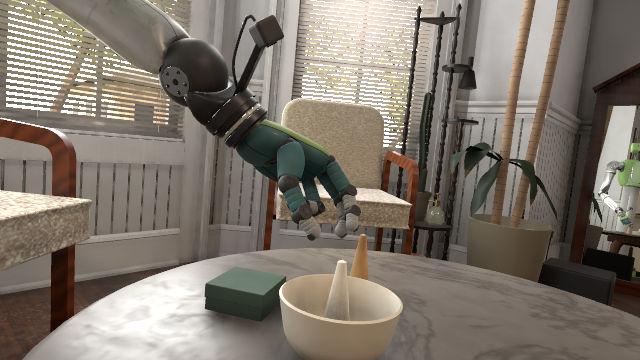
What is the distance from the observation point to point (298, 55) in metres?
2.018

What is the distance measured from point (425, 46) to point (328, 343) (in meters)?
2.024

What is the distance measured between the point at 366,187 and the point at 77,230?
1174 millimetres

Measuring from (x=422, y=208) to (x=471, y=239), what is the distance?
0.830 feet

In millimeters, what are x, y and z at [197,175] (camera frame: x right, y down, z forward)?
(-613, -23, 1924)

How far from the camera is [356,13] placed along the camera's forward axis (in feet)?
6.641

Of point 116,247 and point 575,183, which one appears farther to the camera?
point 575,183

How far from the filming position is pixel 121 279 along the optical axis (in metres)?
1.642

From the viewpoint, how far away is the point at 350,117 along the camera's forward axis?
175.9 cm

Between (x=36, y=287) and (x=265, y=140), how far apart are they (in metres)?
1.544

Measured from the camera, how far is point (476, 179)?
6.681 ft

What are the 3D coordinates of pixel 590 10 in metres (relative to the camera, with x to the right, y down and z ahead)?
(1.639, -1.027, 2.332)

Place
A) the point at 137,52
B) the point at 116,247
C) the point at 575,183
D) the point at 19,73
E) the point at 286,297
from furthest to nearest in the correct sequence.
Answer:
the point at 575,183 → the point at 116,247 → the point at 19,73 → the point at 137,52 → the point at 286,297

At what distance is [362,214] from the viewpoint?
4.296 ft

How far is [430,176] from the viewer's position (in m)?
2.084

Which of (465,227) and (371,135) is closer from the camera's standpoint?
(371,135)

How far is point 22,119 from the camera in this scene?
1.457m

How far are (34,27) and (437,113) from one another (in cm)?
180.2

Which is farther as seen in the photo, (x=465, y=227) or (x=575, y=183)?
(x=575, y=183)

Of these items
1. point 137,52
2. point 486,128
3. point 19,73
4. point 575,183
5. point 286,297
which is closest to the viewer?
point 286,297

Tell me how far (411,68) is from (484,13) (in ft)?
1.874

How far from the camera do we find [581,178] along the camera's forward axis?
239.8 centimetres

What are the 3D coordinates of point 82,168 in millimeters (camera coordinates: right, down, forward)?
(-963, -47, 1560)
